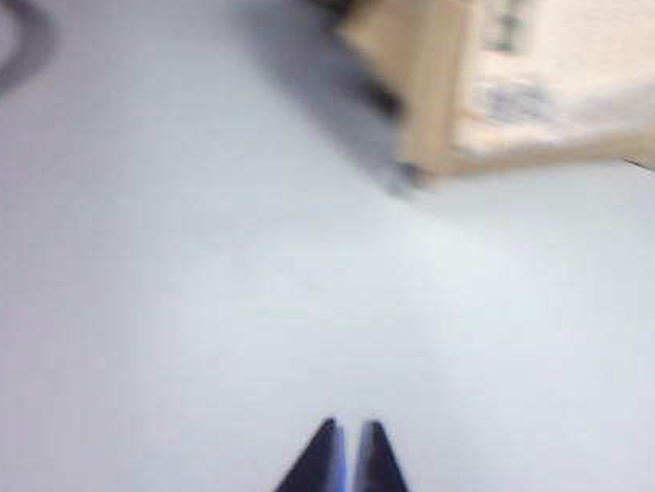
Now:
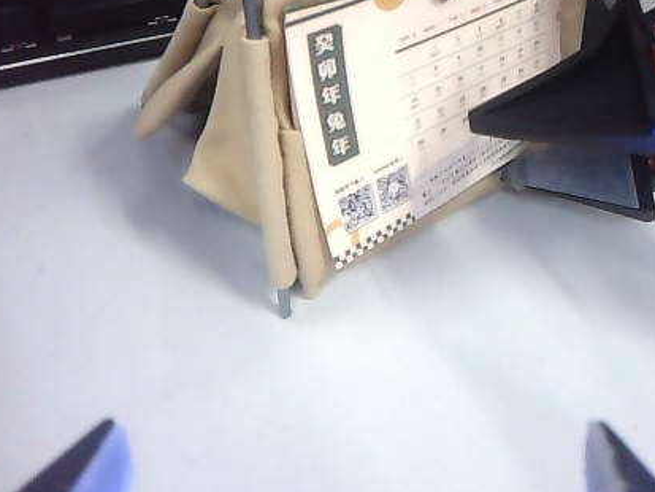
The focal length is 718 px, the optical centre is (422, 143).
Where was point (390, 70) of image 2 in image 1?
out of view
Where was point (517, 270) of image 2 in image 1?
[626, 232]
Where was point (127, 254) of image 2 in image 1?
[264, 100]
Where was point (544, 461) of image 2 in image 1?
[644, 403]
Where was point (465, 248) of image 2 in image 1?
[577, 197]
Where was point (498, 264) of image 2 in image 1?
[608, 221]
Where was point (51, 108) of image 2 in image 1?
out of view
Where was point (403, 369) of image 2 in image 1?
[511, 278]
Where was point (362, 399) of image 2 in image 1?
[470, 290]
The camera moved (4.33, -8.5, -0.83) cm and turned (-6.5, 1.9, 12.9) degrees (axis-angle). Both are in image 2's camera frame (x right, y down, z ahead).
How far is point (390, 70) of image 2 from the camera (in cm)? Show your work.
Match in image 1: out of view, so can't triangulate
Depth: about 30.9 cm
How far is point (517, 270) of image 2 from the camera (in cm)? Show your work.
Match in image 1: (626, 232)
Lens distortion: small
Corrected for the turn = (626, 232) rotated by (6.5, -1.9, -12.9) degrees = (605, 106)
Parallax in y = 106 - 270 = -164 px
Pixels from centre = 106 - 143 = -37 px
Depth = (focal length * move down - pixels from centre * move ahead) / parallax = (718 * (-8.5) - (-37) * (-0.83)) / (-164) = (-6103 - 30.71) / (-164) = -6133.71 / (-164) = 37.4 cm
